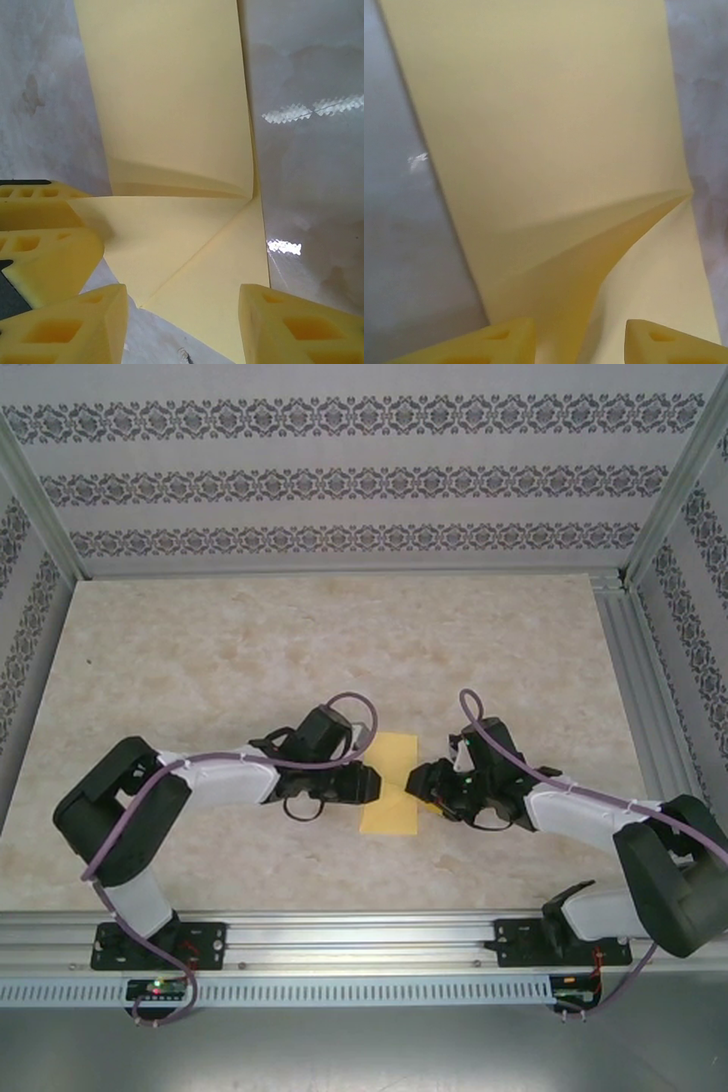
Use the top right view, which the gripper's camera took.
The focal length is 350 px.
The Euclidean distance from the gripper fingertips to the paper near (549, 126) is 0.062m.
